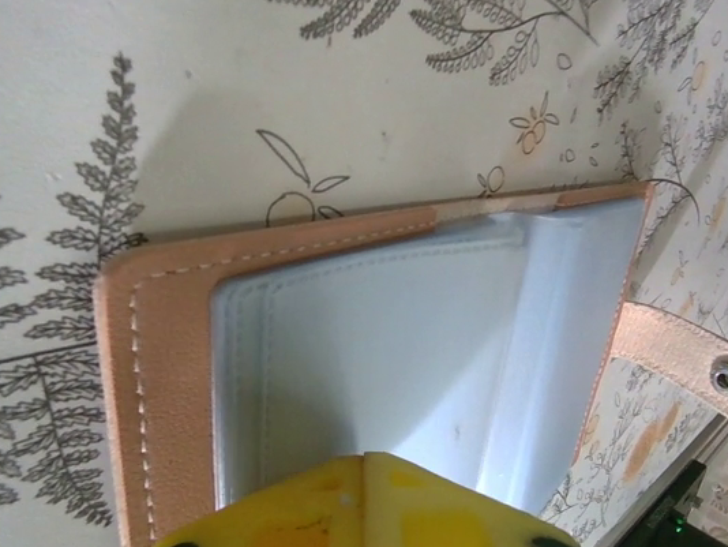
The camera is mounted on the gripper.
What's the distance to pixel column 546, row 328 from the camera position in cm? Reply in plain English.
The picture puts pixel column 546, row 328 at a depth of 13.5 centimeters.
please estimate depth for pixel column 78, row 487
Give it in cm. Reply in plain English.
The camera's distance to pixel column 78, row 487 comes out to 6.9 centimeters.
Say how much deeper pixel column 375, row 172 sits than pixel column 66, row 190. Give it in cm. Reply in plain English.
The offset in depth of pixel column 375, row 172 relative to pixel column 66, row 190 is 3.1 centimeters.
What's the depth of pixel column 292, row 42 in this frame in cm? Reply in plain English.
The distance between the lens and pixel column 292, row 42 is 7.1 centimeters.
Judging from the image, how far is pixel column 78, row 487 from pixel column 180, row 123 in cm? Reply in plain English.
Measured point to point, pixel column 78, row 487 and pixel column 180, row 123 are 5.0 centimeters apart.
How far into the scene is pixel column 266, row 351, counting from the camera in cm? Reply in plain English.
The depth at pixel column 266, row 351 is 7.7 centimeters.
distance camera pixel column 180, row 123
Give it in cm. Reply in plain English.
From the lens, pixel column 180, row 123 is about 6.4 centimeters away.
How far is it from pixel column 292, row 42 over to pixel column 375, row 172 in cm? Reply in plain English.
The direct distance between pixel column 292, row 42 and pixel column 375, row 172 works out to 2.5 centimeters.
